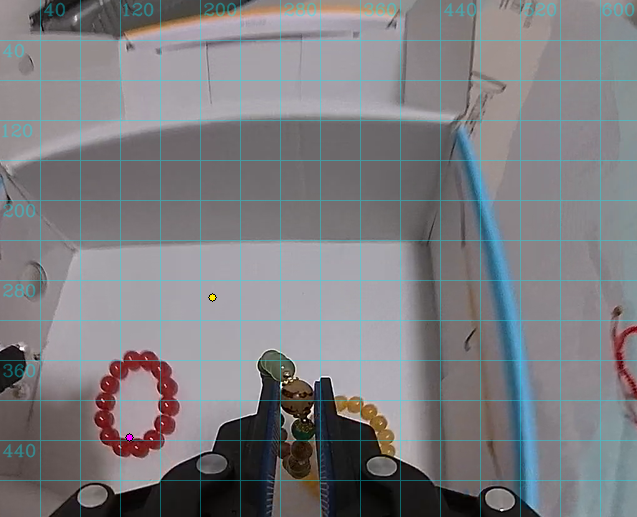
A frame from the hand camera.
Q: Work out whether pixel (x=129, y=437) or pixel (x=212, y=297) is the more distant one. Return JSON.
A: {"estimate": "pixel (x=212, y=297)"}
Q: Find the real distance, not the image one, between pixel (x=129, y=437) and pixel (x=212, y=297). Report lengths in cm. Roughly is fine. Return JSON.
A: {"estimate_cm": 12}
